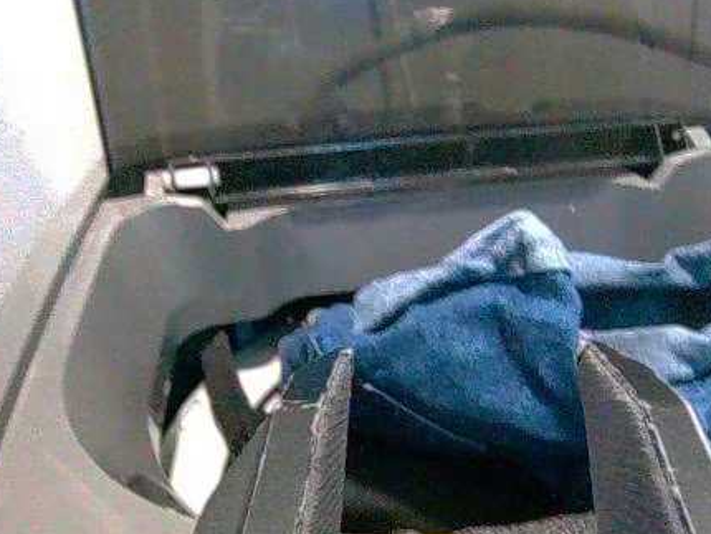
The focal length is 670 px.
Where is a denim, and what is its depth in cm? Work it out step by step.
Position in the image: (463, 341)
Opposite edges: (521, 466), (551, 231)
Size in pixels = √((551 − 521)² + (466 − 231)²) = 237 px
Actual size ≈ 9.4 cm
Distance from the camera = focal length × actual size ÷ size in pixels = 670 × 9.4 ÷ 237 = 26.6 cm
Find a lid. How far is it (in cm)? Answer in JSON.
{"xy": [265, 19], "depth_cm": 40.5}
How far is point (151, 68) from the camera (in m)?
0.40
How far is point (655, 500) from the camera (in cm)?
7.4
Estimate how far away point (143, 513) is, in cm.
20.2
